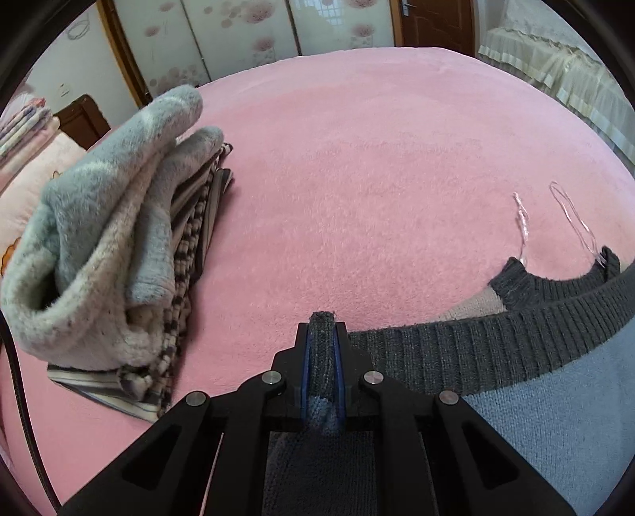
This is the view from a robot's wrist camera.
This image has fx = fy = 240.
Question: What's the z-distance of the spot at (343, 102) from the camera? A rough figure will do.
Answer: Roughly 0.27 metres.

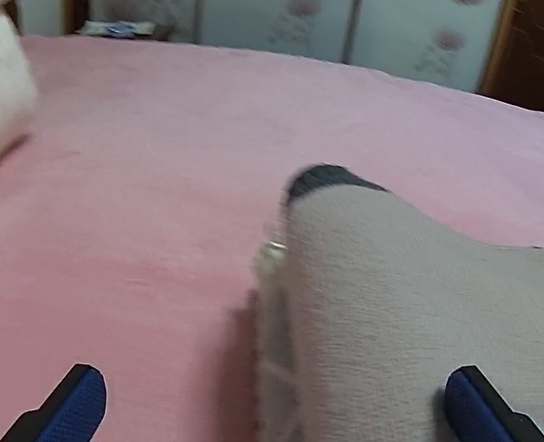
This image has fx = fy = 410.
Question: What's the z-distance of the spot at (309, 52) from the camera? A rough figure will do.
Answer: Roughly 1.82 metres.

